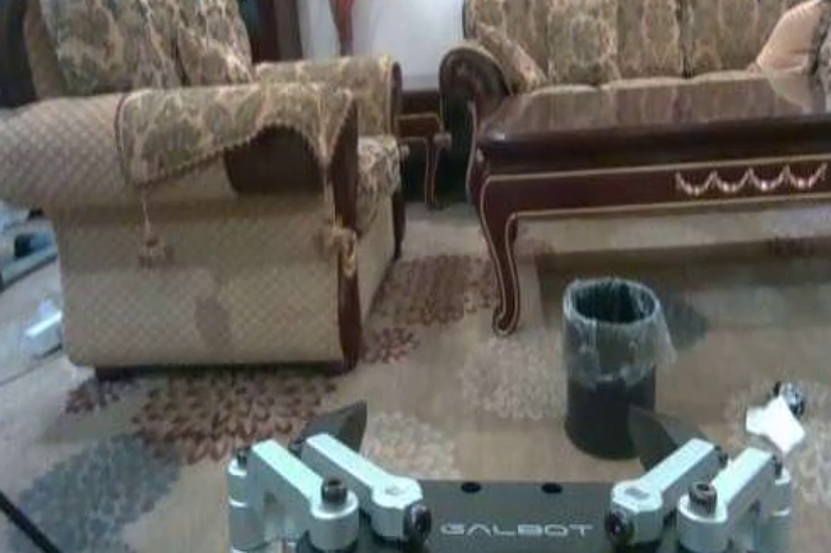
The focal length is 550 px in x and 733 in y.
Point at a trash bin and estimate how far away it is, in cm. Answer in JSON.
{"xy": [616, 340], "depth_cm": 119.6}
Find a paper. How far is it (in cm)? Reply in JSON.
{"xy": [770, 421], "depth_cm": 129.7}
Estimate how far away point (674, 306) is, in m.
1.872
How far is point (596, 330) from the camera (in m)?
1.210
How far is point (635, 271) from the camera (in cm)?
214.3
